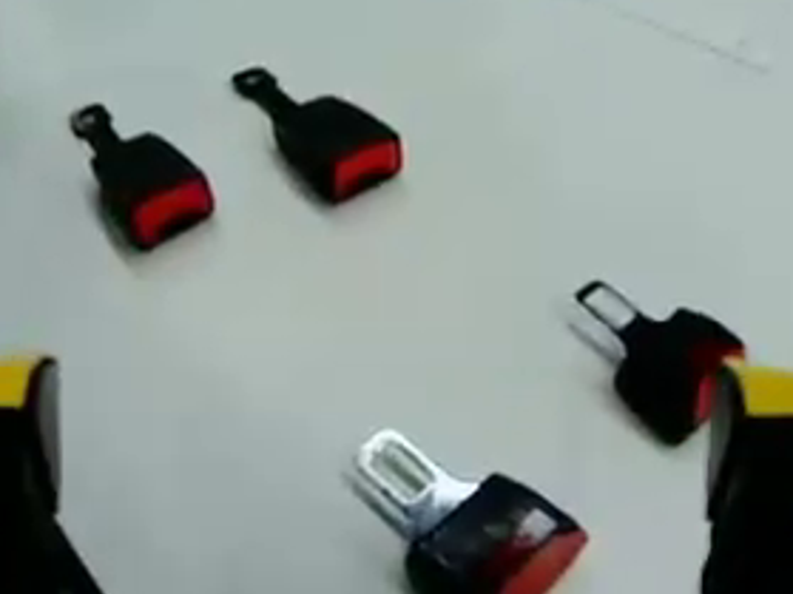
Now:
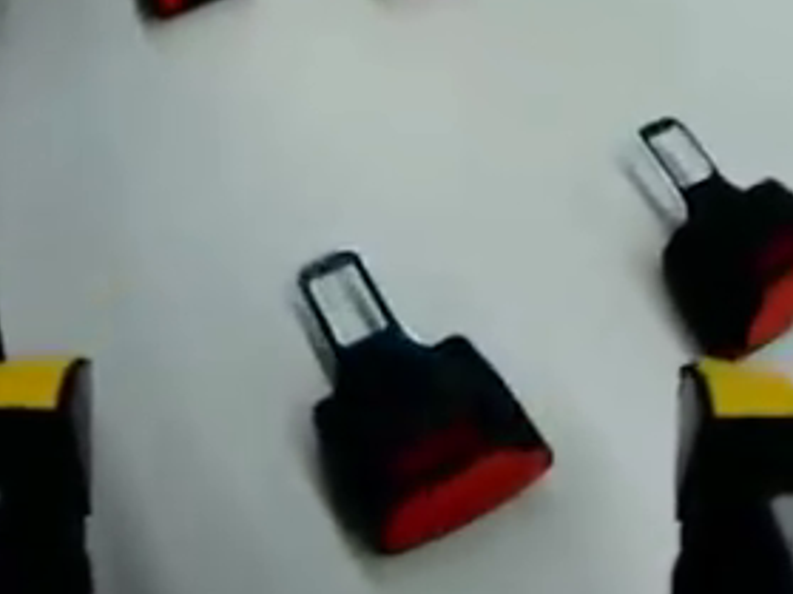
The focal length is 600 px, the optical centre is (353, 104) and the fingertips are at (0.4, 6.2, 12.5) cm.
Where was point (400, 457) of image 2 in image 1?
[487, 555]
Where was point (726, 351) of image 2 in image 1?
[677, 437]
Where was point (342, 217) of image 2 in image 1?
[357, 403]
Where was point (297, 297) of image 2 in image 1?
[354, 477]
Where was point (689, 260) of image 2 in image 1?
[633, 382]
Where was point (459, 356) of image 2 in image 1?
[500, 485]
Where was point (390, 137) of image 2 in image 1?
[379, 337]
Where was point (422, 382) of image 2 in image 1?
[482, 503]
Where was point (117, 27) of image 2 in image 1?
[101, 258]
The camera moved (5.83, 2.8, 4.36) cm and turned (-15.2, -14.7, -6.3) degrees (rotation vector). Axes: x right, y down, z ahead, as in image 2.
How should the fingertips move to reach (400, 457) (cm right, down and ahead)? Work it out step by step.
In image 1: (487, 555)
Lens distortion: too large to triangulate
Estimated depth ≈ 12.0 cm
Right of the camera ≈ 1.1 cm
Down from the camera ≈ 8.1 cm
From the fingertips = (right, down, depth) - fingertips = (1.1, 8.1, 12.0) - (0.4, 6.2, 12.5) = (0.7, 1.9, -0.5) cm
If I closed now, would that point be between the fingertips? no
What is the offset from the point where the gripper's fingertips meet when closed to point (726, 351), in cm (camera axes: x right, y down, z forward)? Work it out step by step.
In image 1: (677, 437)
Lens distortion: too large to triangulate
Estimated depth ≈ 14.5 cm
Right of the camera ≈ 11.3 cm
Down from the camera ≈ 7.5 cm
From the fingertips = (right, down, depth) - fingertips = (11.3, 7.5, 14.5) - (0.4, 6.2, 12.5) = (10.9, 1.3, 2.0) cm
If I closed now, would that point be between the fingertips? no
